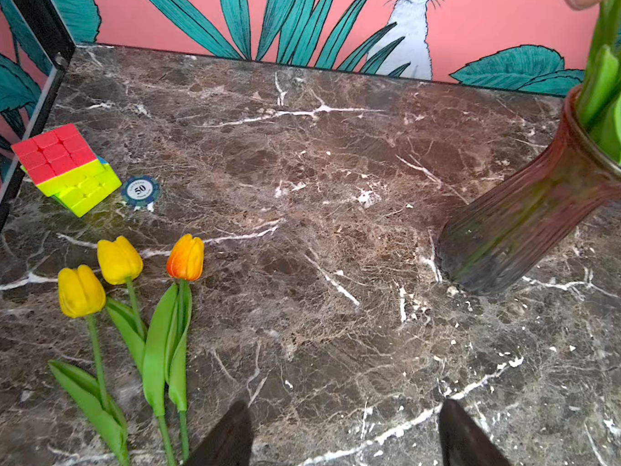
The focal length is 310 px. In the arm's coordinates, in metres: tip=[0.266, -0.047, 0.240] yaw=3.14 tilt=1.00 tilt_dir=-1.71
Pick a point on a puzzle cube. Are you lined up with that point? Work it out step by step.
Puzzle cube: pixel (64, 165)
Where the gripper would land if lowered vertically: (293, 425)
Offset right in the picture ~ -0.240 m
Offset up in the picture ~ 0.207 m
Picture right, in the arm's axes = (cos(yaw), sin(yaw)) = (cos(3.14), sin(3.14)) = (-1.000, 0.002)
Picture up, in the arm's axes = (-sin(yaw), cos(yaw)) = (-0.002, -1.000)
Move = offset right * picture right + offset up * picture up = -0.240 * (-1.000, 0.002) + 0.207 * (-0.002, -1.000) = (0.240, -0.207) m
Target = tip + move = (0.266, -0.047) + (0.240, -0.207) = (0.506, -0.254) m
Distance to move = sqrt(0.240**2 + (-0.207)**2) = 0.317 m
Lined up (within 0.02 m)? 0.317 >= 0.02, so no
